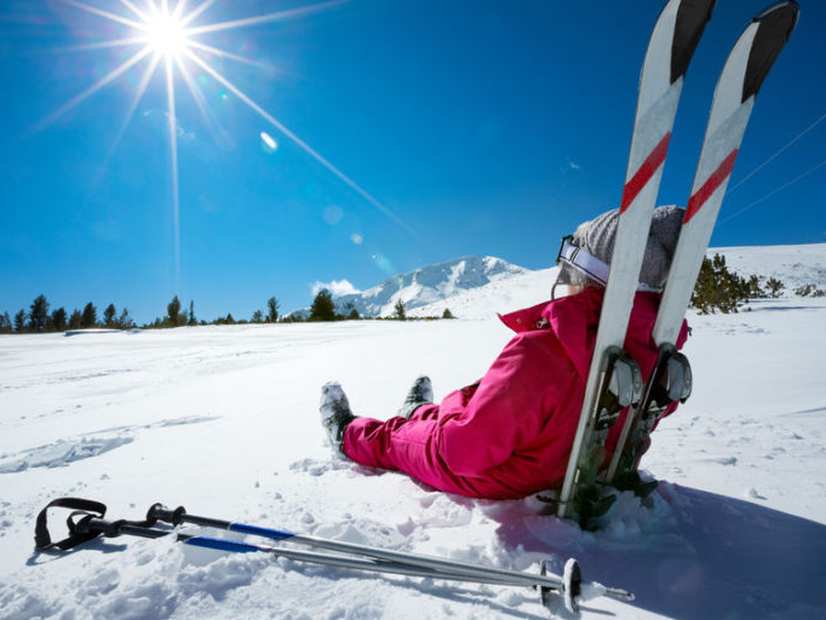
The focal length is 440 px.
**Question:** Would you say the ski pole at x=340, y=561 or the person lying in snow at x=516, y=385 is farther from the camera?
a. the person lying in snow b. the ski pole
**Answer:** a.

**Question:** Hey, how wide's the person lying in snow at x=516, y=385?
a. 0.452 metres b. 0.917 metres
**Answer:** a.

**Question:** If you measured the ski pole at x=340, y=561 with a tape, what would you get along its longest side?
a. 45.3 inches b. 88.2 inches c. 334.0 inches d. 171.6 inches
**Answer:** a.

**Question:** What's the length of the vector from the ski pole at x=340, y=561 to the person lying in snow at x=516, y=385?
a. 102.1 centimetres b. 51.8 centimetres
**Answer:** b.

